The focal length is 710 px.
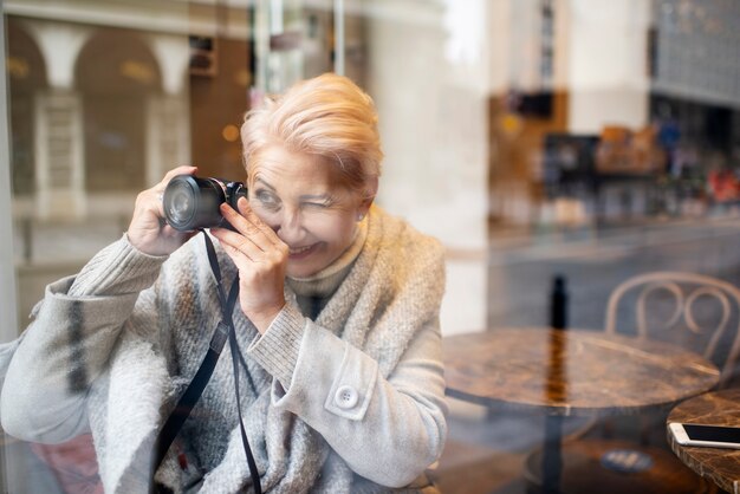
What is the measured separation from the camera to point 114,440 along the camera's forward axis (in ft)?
2.94

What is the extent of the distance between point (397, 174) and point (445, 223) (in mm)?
1395

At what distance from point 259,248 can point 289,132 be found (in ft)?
0.52

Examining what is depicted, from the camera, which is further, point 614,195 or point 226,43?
point 614,195

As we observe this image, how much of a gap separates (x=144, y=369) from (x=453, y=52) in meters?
4.34

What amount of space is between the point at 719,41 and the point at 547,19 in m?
2.55

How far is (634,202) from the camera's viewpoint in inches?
203

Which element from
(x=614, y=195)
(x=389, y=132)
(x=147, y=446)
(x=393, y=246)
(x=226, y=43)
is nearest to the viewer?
(x=147, y=446)

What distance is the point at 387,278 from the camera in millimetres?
1050

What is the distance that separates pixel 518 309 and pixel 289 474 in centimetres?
389

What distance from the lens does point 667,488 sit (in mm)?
1885

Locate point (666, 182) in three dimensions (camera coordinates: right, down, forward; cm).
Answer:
(166, -36, 401)

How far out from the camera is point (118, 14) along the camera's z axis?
4.45 ft

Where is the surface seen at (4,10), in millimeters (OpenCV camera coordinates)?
(-577, -374, 1126)

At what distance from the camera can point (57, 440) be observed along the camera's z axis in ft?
3.21

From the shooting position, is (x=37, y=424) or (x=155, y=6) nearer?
(x=37, y=424)

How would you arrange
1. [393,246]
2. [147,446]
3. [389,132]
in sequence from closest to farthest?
[147,446] → [393,246] → [389,132]

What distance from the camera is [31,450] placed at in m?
1.00

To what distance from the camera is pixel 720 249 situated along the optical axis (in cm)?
292

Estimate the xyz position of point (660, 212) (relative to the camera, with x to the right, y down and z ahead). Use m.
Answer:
(1.78, -0.21, 4.38)

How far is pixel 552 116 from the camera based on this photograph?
6504 mm

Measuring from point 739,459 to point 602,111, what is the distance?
4974 millimetres
